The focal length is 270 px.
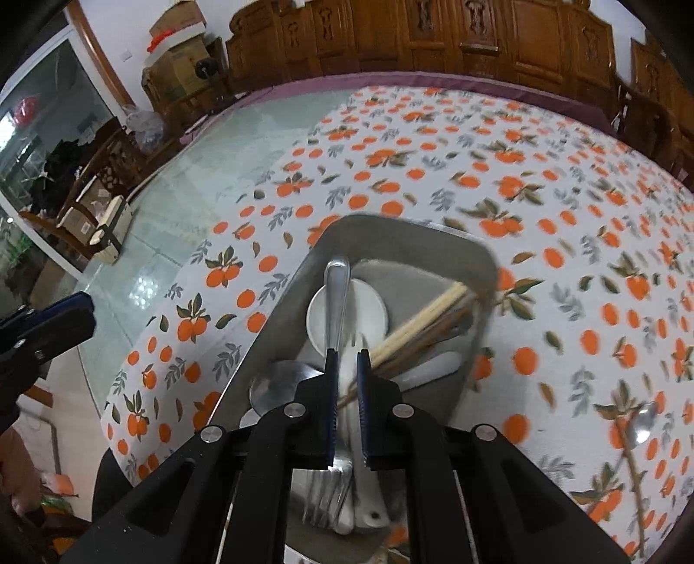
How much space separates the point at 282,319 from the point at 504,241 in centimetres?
19.7

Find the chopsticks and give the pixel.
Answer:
[423,323]

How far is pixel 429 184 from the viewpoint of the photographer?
0.26 meters

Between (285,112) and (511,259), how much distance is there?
1.876 ft

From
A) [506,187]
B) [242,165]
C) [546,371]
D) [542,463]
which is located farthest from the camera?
[242,165]

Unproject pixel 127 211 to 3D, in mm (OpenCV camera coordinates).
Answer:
(-524, -197, 462)

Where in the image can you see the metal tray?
(434,237)

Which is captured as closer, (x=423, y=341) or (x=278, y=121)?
(x=423, y=341)

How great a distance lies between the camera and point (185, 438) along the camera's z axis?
0.605ft

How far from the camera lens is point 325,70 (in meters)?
1.01

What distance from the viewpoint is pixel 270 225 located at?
29.0 centimetres

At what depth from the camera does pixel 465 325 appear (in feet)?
0.58

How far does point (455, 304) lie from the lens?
18.2 cm

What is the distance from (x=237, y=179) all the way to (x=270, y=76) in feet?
4.48

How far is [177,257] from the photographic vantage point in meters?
0.33

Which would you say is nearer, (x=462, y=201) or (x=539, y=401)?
(x=539, y=401)

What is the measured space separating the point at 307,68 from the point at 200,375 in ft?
4.93

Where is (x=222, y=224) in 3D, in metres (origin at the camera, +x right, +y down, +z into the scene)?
(-0.162, -0.090, 0.319)

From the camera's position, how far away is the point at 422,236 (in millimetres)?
176
